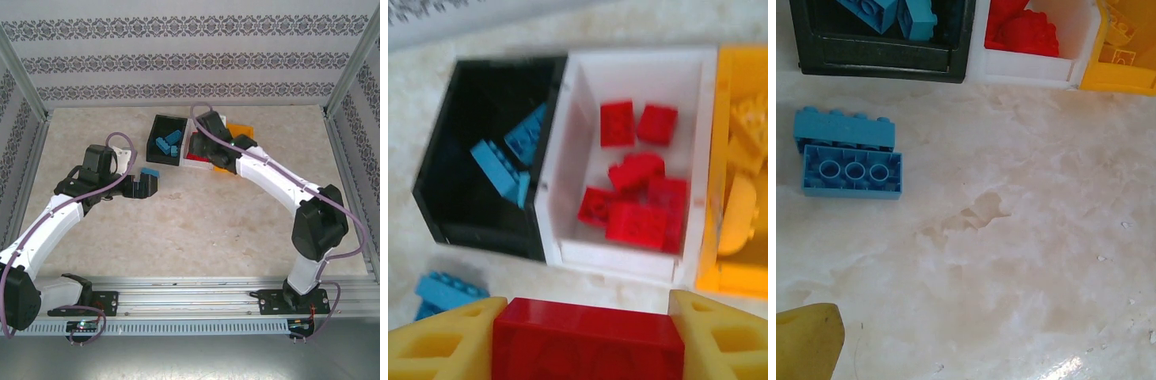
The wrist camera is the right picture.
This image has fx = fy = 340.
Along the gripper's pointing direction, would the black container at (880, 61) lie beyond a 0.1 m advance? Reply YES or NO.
YES

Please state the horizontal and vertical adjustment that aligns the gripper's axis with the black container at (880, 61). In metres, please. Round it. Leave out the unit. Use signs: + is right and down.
[-0.10, -0.06]

